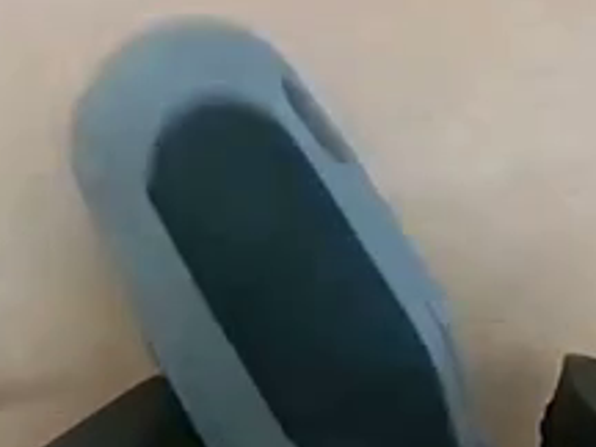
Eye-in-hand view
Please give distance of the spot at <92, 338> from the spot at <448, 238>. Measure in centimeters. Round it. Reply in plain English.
Around 5cm, point to point.

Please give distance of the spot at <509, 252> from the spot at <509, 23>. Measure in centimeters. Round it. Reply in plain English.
Around 3cm, point to point.

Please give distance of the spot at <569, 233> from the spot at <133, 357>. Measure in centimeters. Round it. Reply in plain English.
Around 6cm, point to point.

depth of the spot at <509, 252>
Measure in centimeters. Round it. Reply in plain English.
The spot at <509, 252> sits about 11cm away.

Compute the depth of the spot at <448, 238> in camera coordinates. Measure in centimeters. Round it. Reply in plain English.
That's 11cm.

